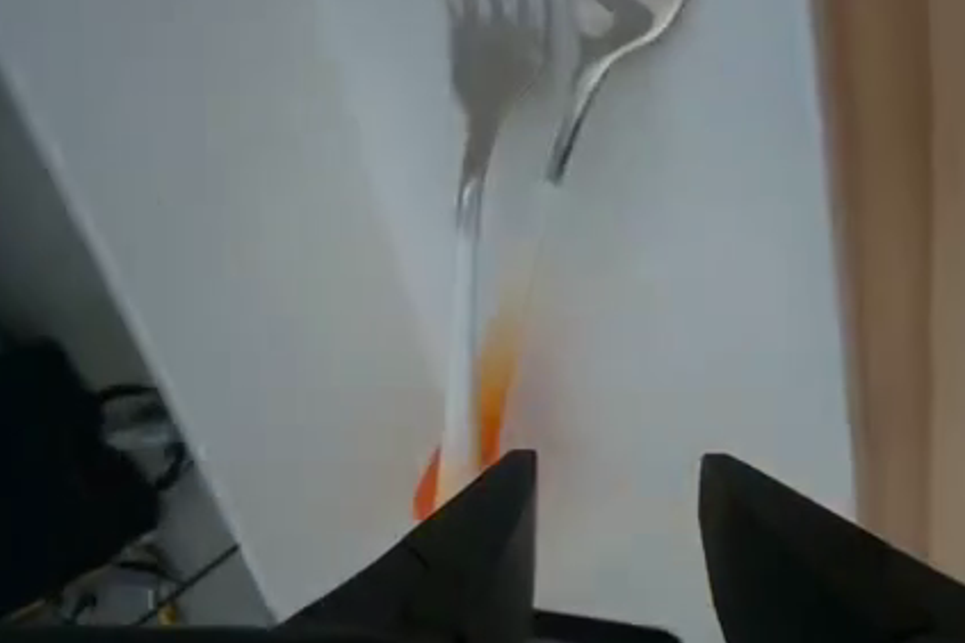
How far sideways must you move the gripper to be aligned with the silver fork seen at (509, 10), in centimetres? Should be 2.3 cm left.
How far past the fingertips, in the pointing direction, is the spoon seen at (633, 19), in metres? 0.081 m or so.
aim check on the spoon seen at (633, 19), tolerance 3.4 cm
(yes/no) No.
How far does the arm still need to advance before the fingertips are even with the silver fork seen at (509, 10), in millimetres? That'd be 94 mm.
